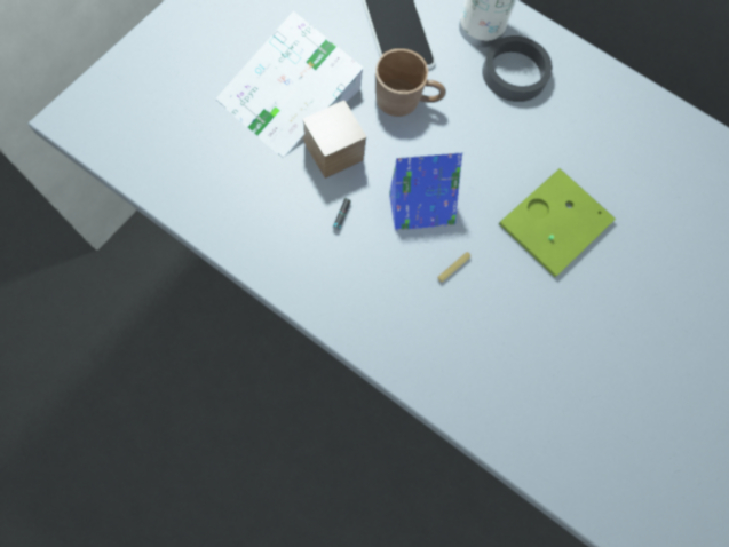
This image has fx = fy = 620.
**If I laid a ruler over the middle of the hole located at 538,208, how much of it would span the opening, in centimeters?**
Approx. 3 cm

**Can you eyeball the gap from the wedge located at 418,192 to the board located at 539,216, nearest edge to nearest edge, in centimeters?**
Approx. 6 cm

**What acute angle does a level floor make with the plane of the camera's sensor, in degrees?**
Approx. 20°

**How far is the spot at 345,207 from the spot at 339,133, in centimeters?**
Approx. 9 cm

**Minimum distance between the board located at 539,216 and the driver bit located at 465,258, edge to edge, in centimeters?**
Approx. 6 cm

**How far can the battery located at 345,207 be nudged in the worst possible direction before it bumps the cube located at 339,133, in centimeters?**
Approx. 4 cm

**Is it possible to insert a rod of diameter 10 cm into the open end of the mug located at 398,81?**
No

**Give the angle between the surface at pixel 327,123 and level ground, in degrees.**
Approx. 0°

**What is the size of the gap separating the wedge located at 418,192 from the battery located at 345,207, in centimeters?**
Approx. 5 cm

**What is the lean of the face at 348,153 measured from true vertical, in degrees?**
Approx. 0°

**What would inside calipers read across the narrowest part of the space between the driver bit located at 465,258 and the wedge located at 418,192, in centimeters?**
Approx. 4 cm

